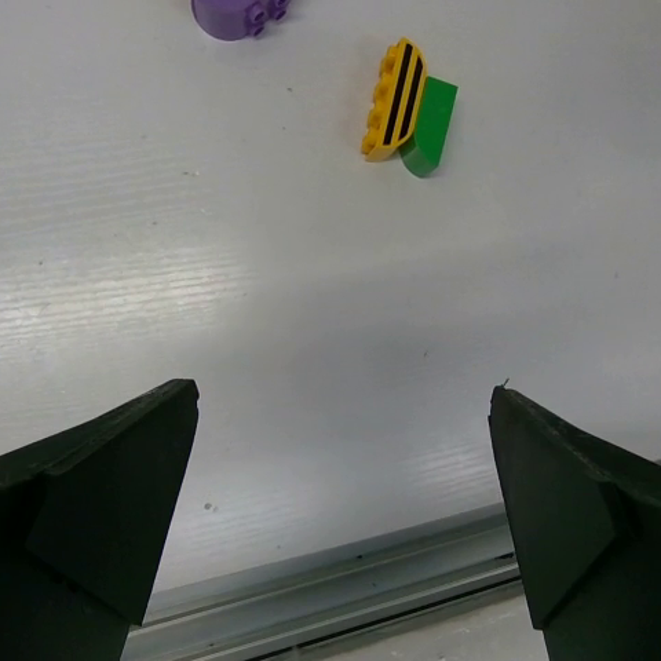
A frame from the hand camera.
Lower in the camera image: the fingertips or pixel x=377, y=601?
In the camera image, pixel x=377, y=601 appears lower than the fingertips.
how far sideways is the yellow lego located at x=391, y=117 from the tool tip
Should be 0.021 meters to the right.
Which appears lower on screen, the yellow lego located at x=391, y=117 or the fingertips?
In the photo, the fingertips appear lower than the yellow lego located at x=391, y=117.
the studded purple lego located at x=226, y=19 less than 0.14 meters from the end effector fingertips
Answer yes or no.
No
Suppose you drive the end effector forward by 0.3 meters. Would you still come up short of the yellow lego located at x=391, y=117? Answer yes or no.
No
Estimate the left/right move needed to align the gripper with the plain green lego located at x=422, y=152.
It's 0.038 meters to the right.
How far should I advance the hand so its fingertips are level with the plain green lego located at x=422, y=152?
The plain green lego located at x=422, y=152: 0.190 meters.
